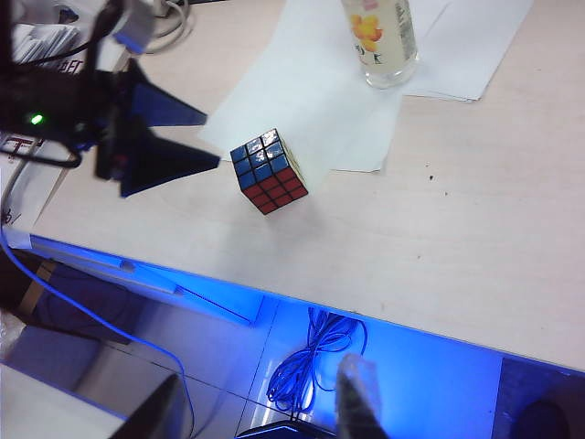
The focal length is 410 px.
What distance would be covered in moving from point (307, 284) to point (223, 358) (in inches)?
36.43

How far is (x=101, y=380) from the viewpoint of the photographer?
1356mm

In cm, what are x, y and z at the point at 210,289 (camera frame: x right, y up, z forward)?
(-21.8, -17.8, 103.9)

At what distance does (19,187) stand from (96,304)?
0.700 meters

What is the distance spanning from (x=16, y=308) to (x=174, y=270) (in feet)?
3.110

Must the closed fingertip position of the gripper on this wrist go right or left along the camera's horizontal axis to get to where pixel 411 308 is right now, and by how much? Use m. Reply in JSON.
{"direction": "right", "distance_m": 0.110}

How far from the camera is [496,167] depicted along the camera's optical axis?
0.398 meters

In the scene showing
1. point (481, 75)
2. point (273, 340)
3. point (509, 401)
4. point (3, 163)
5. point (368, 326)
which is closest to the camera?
point (481, 75)

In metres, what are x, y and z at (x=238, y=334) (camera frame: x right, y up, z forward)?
(-0.180, -0.351, 1.259)

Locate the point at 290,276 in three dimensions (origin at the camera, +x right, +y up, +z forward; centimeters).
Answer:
(-0.8, -6.0, 42.7)

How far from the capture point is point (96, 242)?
1.798 ft

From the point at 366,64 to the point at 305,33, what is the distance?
15.9 cm

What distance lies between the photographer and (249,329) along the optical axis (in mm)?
1251

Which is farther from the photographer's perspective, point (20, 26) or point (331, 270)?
point (20, 26)

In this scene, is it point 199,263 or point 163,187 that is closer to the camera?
point 199,263

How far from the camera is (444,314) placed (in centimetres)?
35.9

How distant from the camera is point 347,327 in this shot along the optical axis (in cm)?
113.7

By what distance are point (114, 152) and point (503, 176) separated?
0.337m

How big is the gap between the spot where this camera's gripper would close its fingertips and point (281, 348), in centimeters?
114.6

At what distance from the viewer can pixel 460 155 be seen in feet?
1.371

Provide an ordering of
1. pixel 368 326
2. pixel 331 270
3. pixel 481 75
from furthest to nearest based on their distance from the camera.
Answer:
1. pixel 368 326
2. pixel 481 75
3. pixel 331 270

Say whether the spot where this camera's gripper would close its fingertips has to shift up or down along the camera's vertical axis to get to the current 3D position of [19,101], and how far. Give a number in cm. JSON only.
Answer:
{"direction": "up", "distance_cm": 12.2}

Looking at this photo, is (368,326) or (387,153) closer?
(387,153)

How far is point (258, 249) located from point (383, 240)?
0.136m

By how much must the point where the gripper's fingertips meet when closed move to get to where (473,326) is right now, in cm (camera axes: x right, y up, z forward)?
(15.4, -5.3, 25.1)

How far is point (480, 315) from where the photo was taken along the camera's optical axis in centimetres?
34.9

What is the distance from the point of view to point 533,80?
0.424 m
